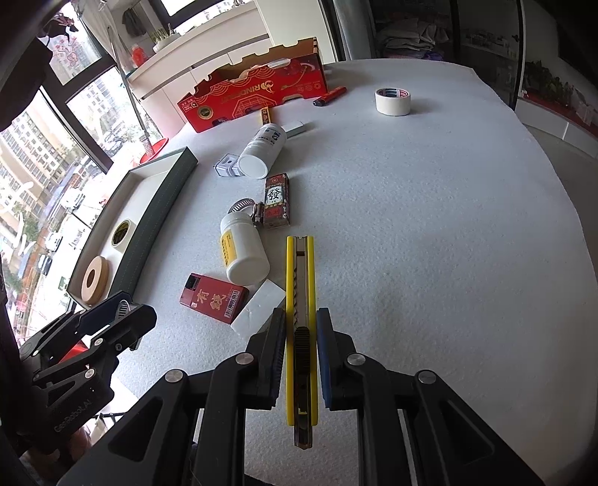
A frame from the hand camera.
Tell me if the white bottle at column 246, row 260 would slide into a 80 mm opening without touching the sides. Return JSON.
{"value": true}
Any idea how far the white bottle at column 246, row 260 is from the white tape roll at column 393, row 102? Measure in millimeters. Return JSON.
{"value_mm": 282}
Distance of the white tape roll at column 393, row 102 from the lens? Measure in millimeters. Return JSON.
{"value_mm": 246}
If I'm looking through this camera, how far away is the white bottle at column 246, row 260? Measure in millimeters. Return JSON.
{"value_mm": 167}
